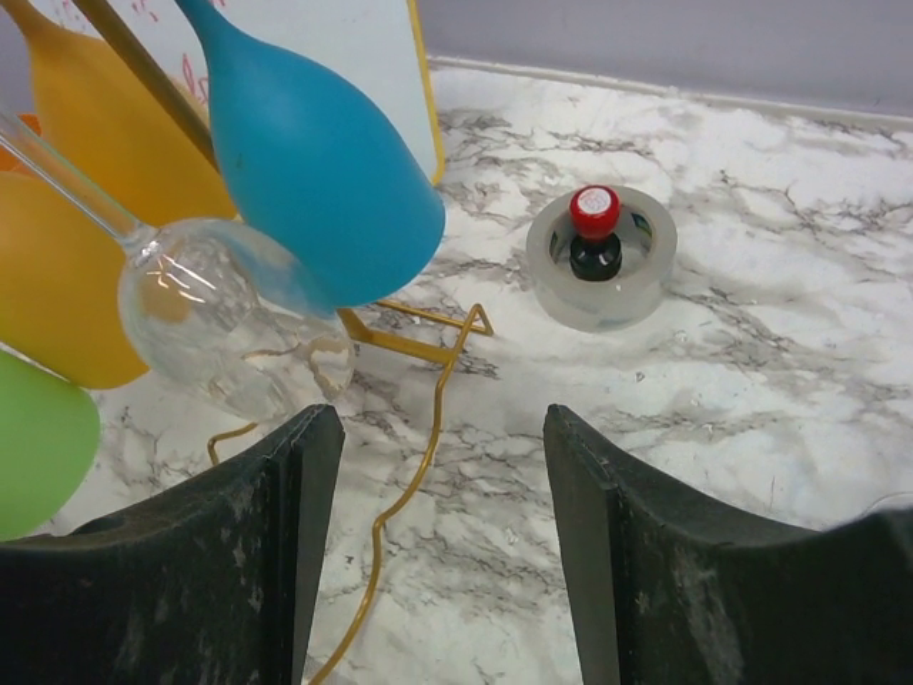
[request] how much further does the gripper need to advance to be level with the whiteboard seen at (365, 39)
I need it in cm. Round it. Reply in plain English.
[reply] 41 centimeters.
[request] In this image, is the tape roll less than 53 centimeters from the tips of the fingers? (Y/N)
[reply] Y.
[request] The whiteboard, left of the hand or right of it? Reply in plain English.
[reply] For the whiteboard, it's left.
